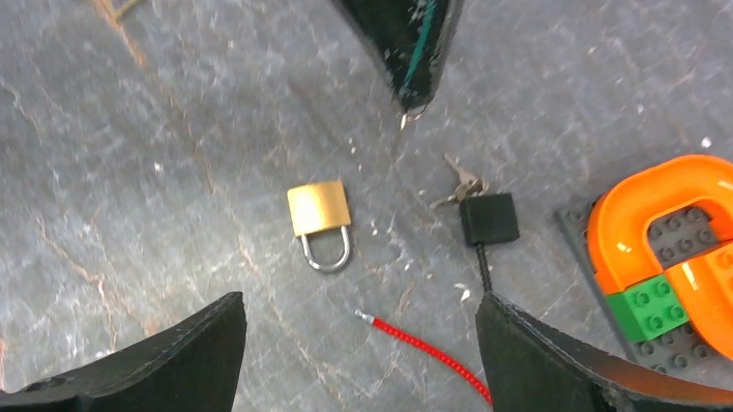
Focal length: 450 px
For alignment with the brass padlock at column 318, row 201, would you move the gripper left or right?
left
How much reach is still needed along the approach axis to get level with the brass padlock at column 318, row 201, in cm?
12.4
